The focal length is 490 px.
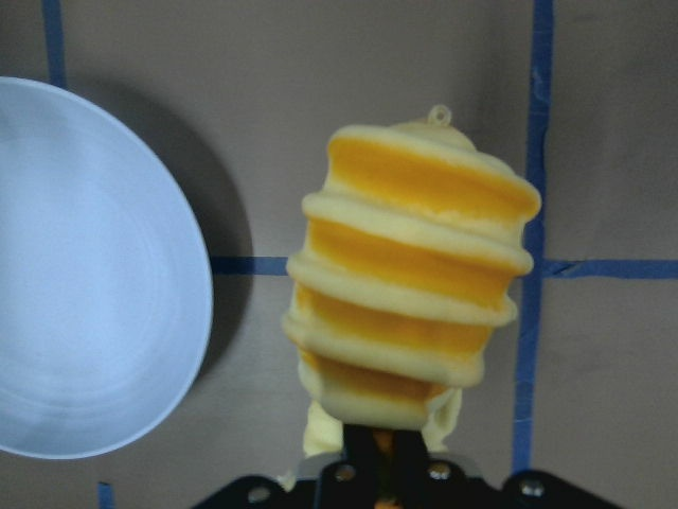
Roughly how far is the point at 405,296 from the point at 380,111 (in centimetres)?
15.5

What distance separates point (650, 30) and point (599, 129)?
5.0 cm

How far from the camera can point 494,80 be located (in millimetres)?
240

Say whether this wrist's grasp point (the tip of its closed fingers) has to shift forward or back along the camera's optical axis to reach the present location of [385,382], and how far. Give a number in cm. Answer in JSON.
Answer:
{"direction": "back", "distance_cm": 3.7}

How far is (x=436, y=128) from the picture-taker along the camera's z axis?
129 millimetres

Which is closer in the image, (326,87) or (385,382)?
(385,382)

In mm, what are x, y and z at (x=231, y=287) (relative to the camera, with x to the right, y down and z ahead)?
(-61, 19, 274)

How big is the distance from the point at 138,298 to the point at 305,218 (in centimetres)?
10.6

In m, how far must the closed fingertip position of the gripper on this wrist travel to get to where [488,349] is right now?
0.126

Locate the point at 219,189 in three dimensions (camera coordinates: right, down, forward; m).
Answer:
(-0.065, -0.035, 0.263)

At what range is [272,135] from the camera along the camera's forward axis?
0.837 ft

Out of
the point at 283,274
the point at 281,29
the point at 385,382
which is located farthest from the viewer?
the point at 283,274

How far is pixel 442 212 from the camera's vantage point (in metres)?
0.120

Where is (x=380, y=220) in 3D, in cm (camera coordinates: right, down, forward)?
(0.9, -0.8, 11.4)

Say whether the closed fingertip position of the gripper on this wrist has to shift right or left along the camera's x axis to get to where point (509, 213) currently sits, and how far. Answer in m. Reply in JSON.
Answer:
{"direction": "right", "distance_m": 0.032}

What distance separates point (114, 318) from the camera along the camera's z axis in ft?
0.925

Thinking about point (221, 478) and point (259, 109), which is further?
point (221, 478)

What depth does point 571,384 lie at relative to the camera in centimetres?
26.5

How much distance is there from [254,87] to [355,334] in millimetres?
176

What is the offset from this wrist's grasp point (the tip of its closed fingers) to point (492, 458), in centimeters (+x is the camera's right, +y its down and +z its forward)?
(7.3, 5.7, 11.8)

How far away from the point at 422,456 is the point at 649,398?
0.206 m

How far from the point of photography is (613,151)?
24.1 centimetres

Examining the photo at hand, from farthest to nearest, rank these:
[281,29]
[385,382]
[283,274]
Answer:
[283,274] → [281,29] → [385,382]

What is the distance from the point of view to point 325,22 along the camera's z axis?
24.3 centimetres

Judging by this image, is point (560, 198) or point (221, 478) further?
point (221, 478)

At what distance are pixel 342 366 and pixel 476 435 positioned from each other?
18.7 centimetres

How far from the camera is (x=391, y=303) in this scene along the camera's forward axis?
0.379 feet
